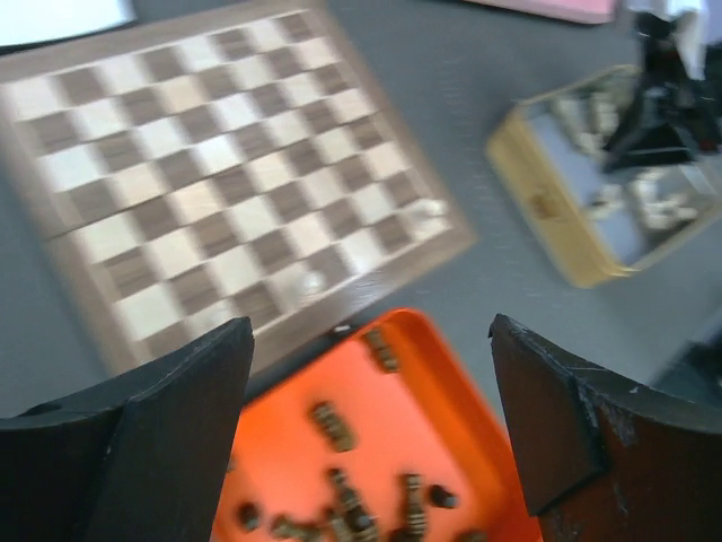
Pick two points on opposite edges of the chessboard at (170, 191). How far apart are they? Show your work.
Physical size ≈ 29.1 cm
Edges: (53, 259), (371, 76)
Size in the image = √((371 − 53)² + (259 − 76)²) = 367 px
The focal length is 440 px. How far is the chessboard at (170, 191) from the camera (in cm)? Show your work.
Depth = focal length × physical size / size in the image = 440 × 29.1 / 367 = 34.9 cm
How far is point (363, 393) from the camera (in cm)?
33.8
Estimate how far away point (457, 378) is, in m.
0.318
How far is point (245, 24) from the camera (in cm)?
37.9
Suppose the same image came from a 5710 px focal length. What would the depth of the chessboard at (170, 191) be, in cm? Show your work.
Depth = focal length × physical size / size in the image = 5710 × 29.1 / 367 = 452.8 cm
